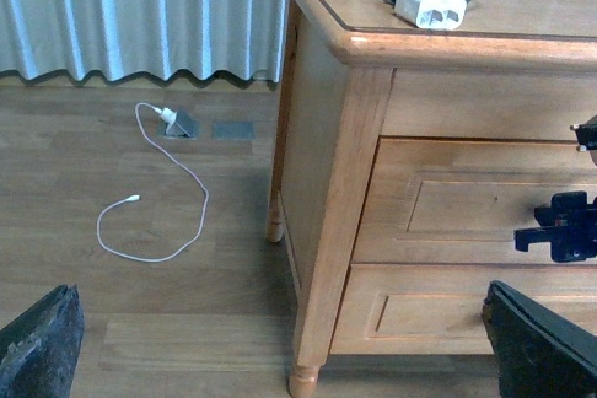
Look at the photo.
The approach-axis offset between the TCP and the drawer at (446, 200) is 342 millimetres.
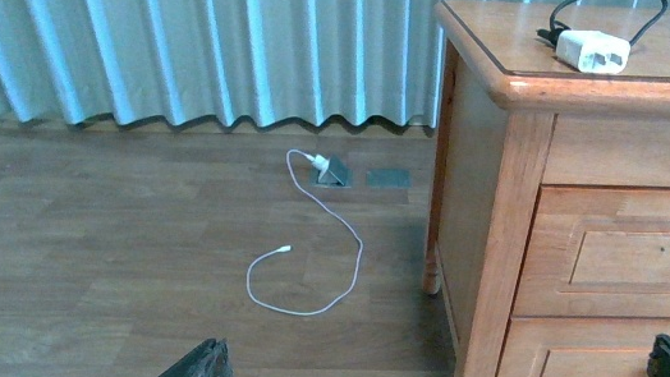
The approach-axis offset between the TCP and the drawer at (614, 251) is 342 millimetres.
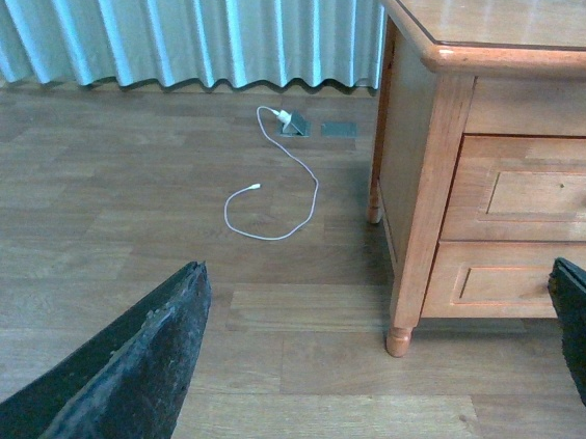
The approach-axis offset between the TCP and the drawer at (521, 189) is 344 millimetres.
